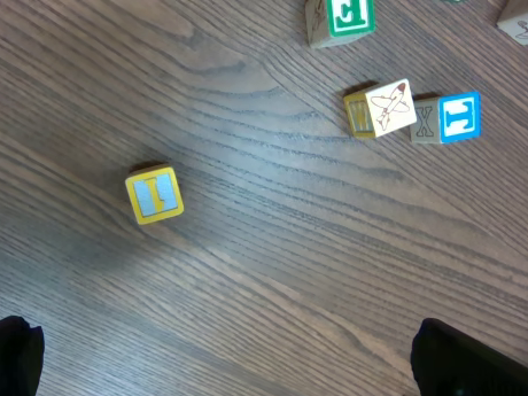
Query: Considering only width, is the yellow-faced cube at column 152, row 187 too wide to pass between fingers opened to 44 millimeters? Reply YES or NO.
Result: NO
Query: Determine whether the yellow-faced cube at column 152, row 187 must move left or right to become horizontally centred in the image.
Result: right
